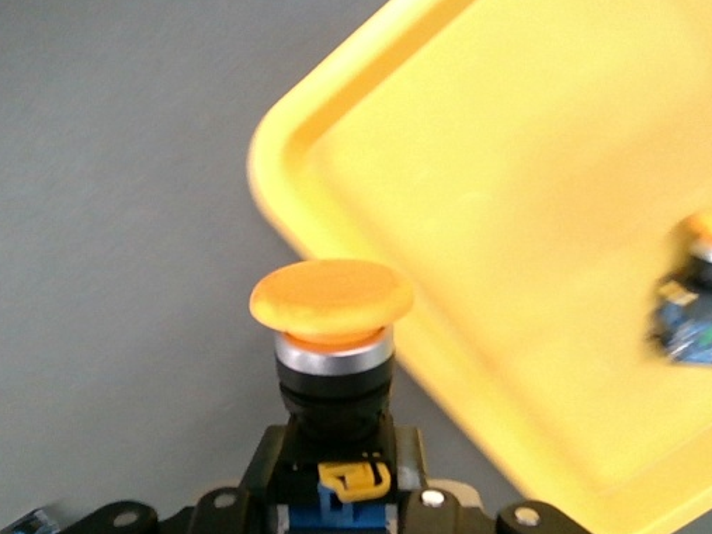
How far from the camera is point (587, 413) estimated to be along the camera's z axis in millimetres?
328

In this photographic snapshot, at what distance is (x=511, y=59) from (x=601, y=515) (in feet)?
0.907

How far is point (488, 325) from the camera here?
1.017ft

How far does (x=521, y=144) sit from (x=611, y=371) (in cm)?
14.8

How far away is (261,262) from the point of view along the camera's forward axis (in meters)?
0.302

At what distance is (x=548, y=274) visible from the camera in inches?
11.85

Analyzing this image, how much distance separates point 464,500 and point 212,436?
211 millimetres

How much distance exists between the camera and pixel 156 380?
12.77 inches

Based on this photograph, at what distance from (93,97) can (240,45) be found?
80 millimetres

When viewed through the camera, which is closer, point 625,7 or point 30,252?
point 625,7

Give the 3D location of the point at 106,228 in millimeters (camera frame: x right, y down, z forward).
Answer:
(-136, -21, 297)

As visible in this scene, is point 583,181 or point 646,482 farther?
point 646,482

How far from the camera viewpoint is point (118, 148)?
28.4 centimetres

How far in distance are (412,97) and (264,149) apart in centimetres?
8.0

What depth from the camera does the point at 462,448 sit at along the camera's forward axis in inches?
13.31

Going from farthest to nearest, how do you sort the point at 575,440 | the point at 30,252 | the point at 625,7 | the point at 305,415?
the point at 575,440
the point at 30,252
the point at 625,7
the point at 305,415

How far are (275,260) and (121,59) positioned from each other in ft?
0.415

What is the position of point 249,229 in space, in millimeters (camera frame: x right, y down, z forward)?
(-58, -20, 297)

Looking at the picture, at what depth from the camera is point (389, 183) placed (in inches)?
11.26

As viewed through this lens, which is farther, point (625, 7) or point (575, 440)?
point (575, 440)

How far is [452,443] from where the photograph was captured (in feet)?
1.106

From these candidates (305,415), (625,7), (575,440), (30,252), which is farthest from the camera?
(575,440)

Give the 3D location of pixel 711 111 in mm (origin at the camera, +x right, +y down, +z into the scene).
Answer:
(183, -80, 275)
